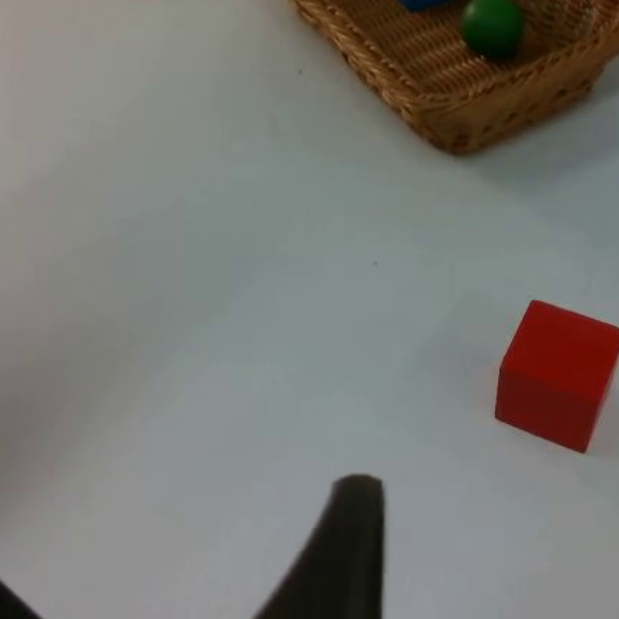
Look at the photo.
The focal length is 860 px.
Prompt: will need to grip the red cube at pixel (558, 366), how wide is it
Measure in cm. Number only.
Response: 4.9

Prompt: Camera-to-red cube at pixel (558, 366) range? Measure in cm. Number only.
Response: 41.8

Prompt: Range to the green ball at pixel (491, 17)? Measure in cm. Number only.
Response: 61.1

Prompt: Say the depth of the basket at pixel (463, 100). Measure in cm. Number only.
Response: 53.1

